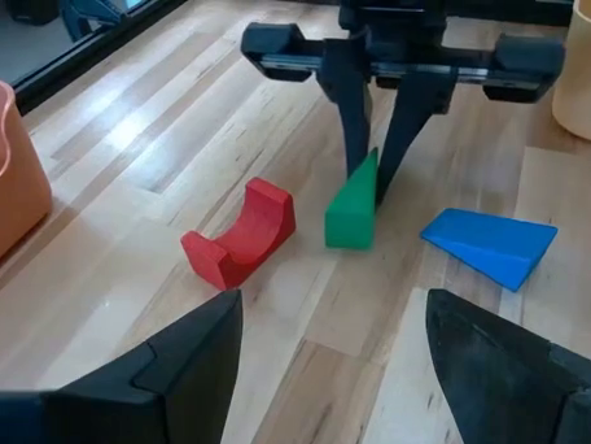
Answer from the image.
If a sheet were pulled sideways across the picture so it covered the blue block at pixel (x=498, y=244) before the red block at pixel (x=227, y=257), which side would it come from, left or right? Right.
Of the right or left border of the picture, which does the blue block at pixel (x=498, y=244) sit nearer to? Right.
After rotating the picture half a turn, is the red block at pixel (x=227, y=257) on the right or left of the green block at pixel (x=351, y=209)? Right.
